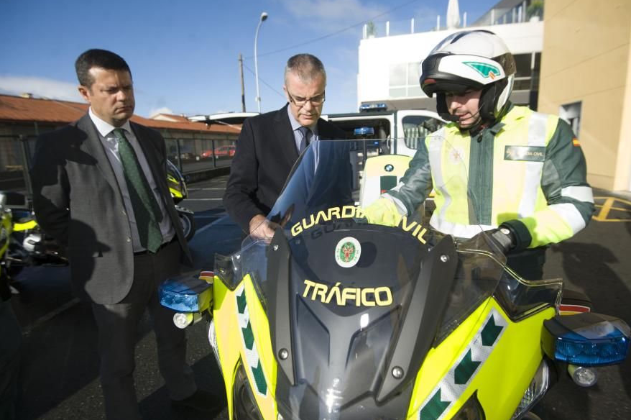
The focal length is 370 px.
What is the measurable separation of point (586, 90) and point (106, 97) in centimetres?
1424

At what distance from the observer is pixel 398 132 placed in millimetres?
8176

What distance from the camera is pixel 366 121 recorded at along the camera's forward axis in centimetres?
869

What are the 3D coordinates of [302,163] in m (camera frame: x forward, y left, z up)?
(1.58, 0.06, 0.20)

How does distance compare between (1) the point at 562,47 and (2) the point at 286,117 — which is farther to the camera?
(1) the point at 562,47

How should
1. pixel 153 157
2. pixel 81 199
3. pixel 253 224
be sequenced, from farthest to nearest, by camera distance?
1. pixel 153 157
2. pixel 81 199
3. pixel 253 224

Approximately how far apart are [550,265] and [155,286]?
4.87 metres

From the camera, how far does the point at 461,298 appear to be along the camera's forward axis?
109 cm

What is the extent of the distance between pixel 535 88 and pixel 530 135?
79.0 feet

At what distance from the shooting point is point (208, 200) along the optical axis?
11.1 metres

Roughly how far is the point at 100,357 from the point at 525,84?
2516 cm

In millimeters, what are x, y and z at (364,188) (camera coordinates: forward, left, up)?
(1745, -231, 101)

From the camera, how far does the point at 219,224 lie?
7881 millimetres

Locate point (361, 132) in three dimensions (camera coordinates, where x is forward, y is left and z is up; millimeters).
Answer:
(2489, -310, 523)

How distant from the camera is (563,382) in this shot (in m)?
2.62

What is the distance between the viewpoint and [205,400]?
2.53 meters

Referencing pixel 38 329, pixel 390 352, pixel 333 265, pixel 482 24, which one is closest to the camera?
pixel 390 352

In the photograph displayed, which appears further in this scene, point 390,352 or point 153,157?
point 153,157

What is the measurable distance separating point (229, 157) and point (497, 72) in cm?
2194

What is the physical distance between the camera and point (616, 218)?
726cm

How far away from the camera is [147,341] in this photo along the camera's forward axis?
11.3 ft

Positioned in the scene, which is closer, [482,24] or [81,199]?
[81,199]

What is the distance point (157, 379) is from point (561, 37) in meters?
16.2
